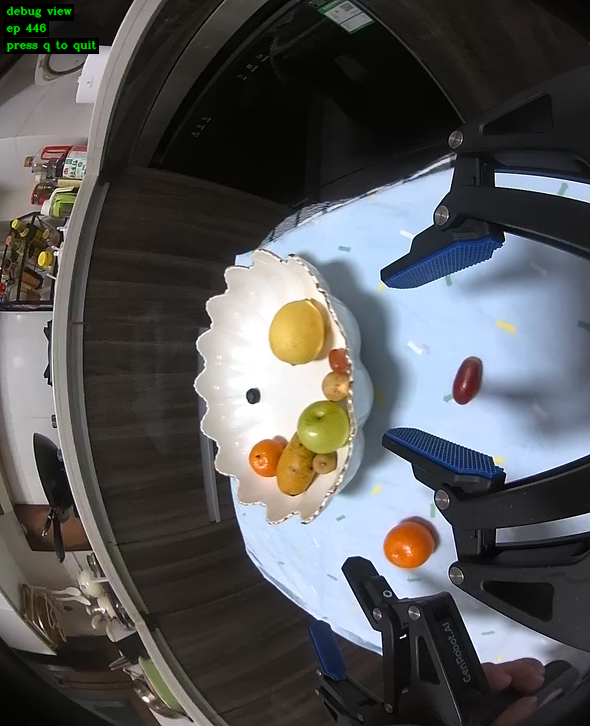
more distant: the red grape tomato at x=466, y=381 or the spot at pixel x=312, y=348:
the spot at pixel x=312, y=348
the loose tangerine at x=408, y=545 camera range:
182mm
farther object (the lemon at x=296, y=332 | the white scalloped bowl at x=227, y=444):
the white scalloped bowl
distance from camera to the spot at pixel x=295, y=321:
248mm
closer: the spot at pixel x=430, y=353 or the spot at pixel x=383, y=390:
the spot at pixel x=430, y=353
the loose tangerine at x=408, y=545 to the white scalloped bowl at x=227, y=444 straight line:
266mm
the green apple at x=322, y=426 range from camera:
232mm
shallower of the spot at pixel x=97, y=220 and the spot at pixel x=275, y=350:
the spot at pixel x=275, y=350
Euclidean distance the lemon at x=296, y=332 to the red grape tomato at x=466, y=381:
147mm
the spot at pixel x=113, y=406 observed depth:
523mm
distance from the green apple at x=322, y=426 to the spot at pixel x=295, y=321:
96mm
